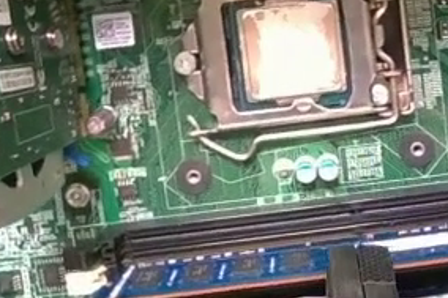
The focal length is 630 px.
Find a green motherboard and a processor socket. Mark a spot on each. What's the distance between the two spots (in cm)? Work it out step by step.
Green motherboard: at (281, 7), depth ≈ 19.9 cm
Processor socket: at (295, 55), depth ≈ 20.0 cm
Difference in the image plane ≈ 1.6 cm
Depth difference = 20.0 - 19.9 = 0.1 cm
Total distance = √(difference in the image plane² + depth difference²) = √(1.6² + 0.1²) = 1.6 cm
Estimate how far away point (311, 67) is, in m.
0.201
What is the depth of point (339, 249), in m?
0.162
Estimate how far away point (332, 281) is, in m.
0.147
